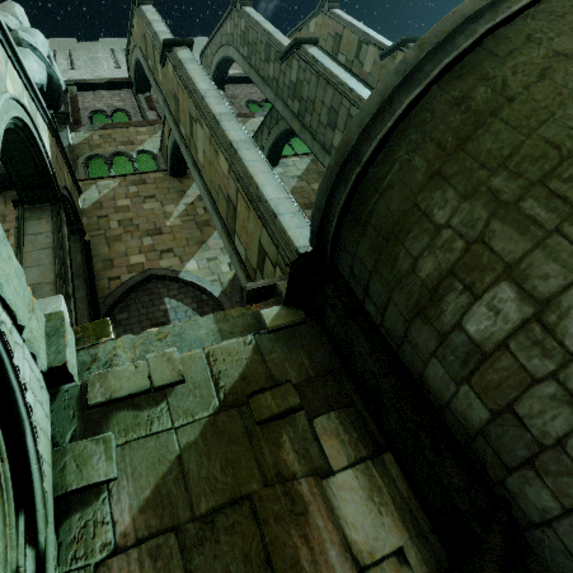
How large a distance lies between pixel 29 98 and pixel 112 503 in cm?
729

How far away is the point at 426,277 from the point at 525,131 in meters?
1.53

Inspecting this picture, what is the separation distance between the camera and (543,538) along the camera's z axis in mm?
3529

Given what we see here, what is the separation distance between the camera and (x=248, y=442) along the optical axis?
4.62 meters

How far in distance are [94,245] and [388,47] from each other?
514 inches

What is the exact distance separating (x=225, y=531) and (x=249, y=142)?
690 cm

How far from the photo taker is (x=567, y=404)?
3.08 m

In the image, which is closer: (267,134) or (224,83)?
(267,134)

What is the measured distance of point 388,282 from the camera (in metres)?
4.58

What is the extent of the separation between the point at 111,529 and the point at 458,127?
501cm

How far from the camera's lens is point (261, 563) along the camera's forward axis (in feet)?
12.9

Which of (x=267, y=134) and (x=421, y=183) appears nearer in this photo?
(x=421, y=183)

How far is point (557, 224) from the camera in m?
3.17

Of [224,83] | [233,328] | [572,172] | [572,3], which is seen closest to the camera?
[572,172]

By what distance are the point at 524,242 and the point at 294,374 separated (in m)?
3.04

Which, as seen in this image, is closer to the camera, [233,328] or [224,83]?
[233,328]

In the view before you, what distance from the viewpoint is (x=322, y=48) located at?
757 inches

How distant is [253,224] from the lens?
305 inches

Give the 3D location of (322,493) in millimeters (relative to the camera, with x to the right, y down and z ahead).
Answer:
(361, 2125, 4395)

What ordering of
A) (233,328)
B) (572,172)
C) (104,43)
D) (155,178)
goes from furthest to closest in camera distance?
(104,43) > (155,178) > (233,328) > (572,172)

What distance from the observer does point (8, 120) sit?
4984 mm

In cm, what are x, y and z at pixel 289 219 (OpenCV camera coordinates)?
(4, -117, 687)

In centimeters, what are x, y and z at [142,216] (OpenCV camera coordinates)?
(-528, -261, 1461)
